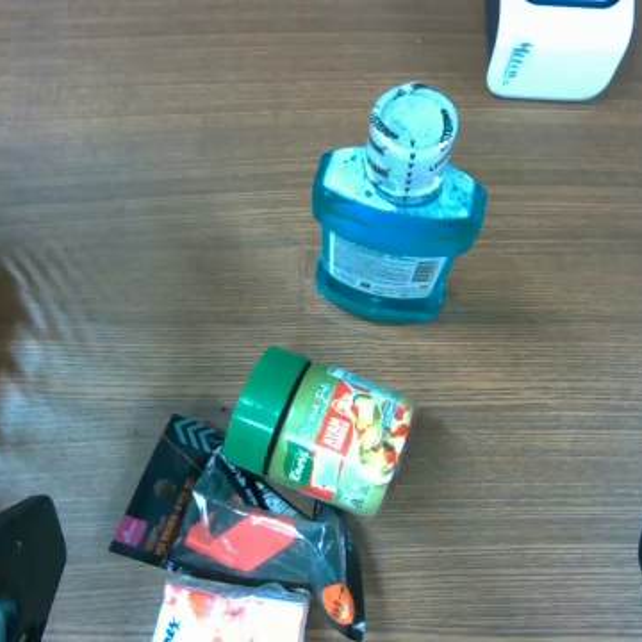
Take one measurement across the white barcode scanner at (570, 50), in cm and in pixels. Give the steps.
Physical size ≈ 8.9 cm
Endpoints: (491, 50), (625, 50)
Size in pixels = 625 - 491 = 134 px
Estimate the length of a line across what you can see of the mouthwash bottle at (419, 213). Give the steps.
Physical size ≈ 7.5 cm
Endpoints: (319, 164), (474, 241)
Size in pixels = sqrt((474 - 319)^2 + (241 - 164)^2) = 173 px
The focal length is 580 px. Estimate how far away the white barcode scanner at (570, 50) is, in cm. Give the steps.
Distance = focal length * physical size / size in pixels = 580 * 8.9 / 134 = 38.5 cm
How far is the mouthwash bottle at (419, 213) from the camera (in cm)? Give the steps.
Distance = focal length * physical size / size in pixels = 580 * 7.5 / 173 = 25.1 cm
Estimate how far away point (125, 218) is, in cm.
38.3
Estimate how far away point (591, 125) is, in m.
0.420
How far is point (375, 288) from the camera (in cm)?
31.7
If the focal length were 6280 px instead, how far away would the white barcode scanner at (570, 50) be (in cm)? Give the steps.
Distance = focal length * physical size / size in pixels = 6280 * 8.9 / 134 = 417.1 cm
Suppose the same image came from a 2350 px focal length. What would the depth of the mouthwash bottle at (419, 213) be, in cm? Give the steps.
Distance = focal length * physical size / size in pixels = 2350 * 7.5 / 173 = 101.9 cm
